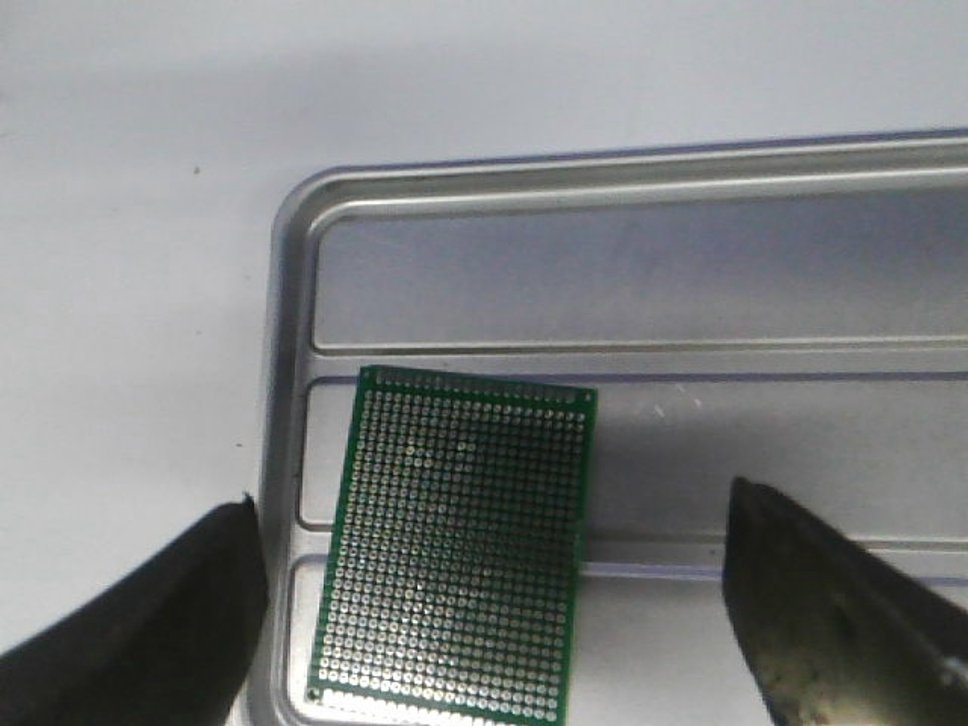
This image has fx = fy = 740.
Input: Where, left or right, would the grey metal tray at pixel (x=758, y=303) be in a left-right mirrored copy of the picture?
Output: left
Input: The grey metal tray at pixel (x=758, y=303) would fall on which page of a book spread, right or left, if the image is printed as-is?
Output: right
